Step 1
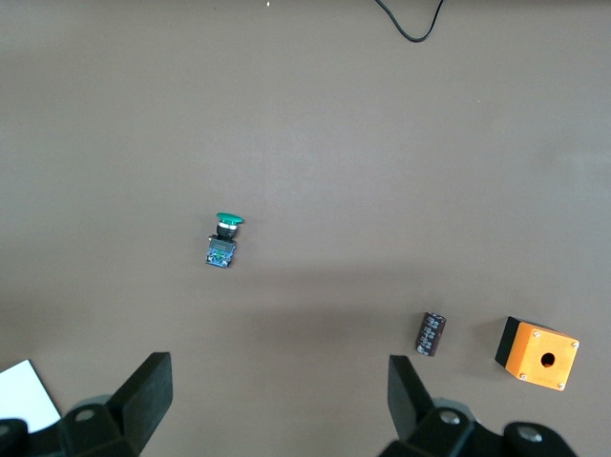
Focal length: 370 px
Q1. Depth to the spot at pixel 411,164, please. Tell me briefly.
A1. Maybe 56.7 centimeters.

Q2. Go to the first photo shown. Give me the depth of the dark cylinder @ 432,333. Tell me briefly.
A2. 55.8 centimeters from the camera.

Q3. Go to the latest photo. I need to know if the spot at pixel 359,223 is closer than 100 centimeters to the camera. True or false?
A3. True.

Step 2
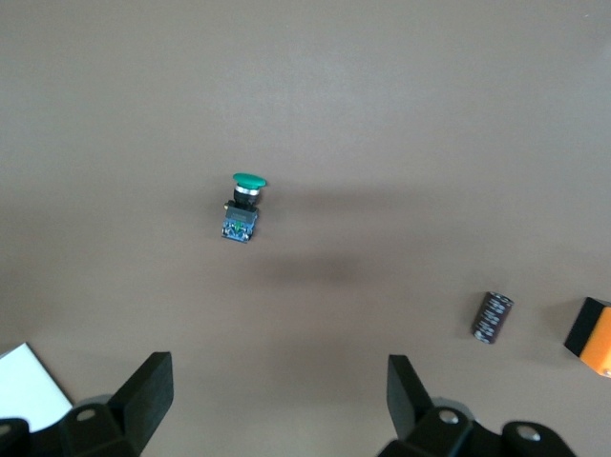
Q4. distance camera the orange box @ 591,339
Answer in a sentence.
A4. The orange box @ 591,339 sits about 46.1 centimeters away.

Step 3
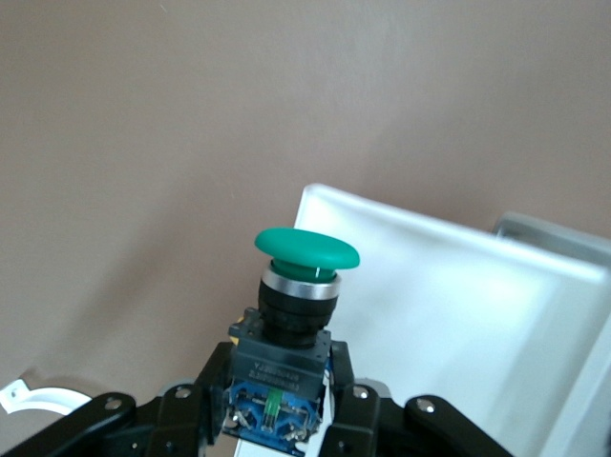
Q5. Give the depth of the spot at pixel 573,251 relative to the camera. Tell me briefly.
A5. Maybe 29.7 centimeters.

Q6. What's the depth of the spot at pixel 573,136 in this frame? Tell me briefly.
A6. 29.6 centimeters, roughly.

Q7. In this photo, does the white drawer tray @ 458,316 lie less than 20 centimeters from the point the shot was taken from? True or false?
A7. False.

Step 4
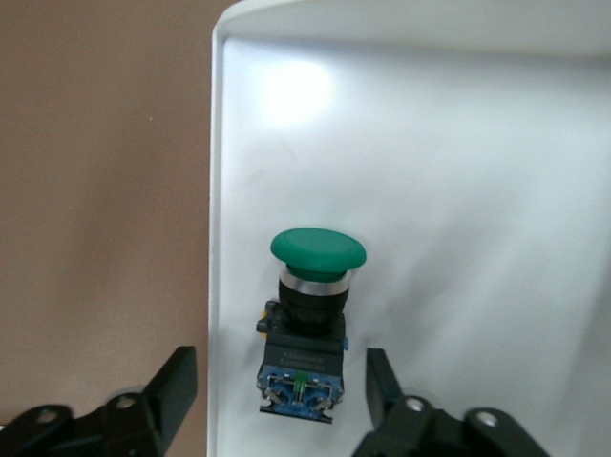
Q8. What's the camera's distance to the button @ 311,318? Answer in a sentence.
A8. It's roughly 17.5 centimeters from the lens.

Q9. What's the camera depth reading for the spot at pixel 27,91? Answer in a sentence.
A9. I'd say 24.1 centimeters.

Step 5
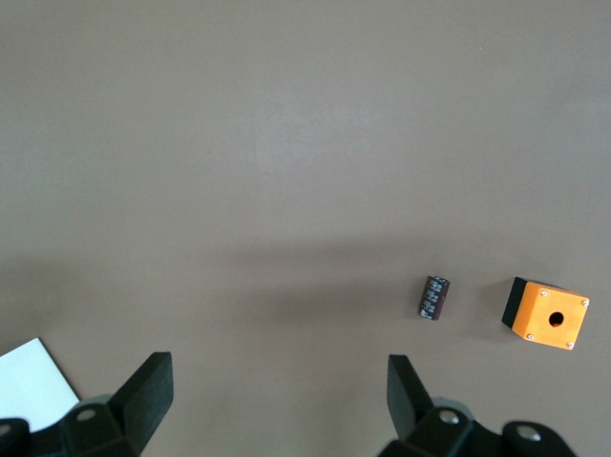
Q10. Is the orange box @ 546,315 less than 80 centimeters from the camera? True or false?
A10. True.

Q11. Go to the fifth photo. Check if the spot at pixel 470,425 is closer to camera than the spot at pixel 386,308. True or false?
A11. True.

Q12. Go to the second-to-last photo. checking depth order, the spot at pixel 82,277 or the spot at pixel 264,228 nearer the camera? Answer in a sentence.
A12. It looks like the spot at pixel 264,228 is nearer.

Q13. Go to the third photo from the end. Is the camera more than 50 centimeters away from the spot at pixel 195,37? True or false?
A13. False.

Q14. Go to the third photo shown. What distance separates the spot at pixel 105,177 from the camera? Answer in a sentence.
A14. That's 34.2 centimeters.

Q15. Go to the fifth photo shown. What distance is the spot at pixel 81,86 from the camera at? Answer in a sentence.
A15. The camera is 53.6 centimeters from the spot at pixel 81,86.

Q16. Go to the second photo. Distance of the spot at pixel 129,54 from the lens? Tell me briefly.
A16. 42.1 centimeters, roughly.

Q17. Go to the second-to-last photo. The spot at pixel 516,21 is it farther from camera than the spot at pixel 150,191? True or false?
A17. False.

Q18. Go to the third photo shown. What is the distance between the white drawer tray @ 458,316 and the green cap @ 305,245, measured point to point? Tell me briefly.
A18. Around 20.7 centimeters.

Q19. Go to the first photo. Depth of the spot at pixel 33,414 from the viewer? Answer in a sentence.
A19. The spot at pixel 33,414 sits about 55.4 centimeters away.

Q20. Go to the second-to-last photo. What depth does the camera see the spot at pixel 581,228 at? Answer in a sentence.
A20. That's 19.5 centimeters.

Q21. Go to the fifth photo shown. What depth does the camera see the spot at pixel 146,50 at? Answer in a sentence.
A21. That's 52.8 centimeters.

